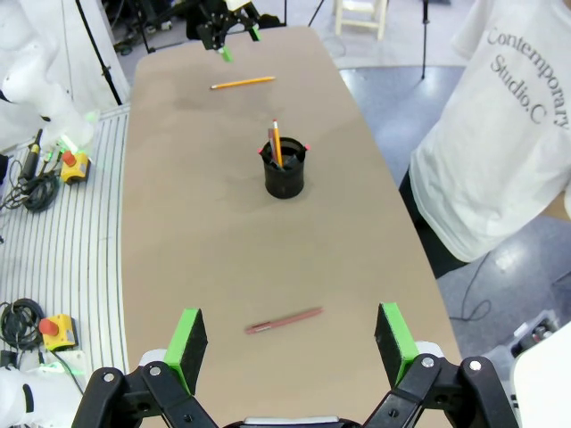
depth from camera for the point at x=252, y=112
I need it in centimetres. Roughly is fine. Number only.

78

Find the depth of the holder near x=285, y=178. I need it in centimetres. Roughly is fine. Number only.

61

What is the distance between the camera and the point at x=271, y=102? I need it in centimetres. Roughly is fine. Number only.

79

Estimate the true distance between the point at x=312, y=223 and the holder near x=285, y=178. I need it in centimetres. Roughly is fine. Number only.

11

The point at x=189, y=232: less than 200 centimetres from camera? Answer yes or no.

Yes.

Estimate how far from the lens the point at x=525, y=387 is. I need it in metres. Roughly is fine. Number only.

0.46

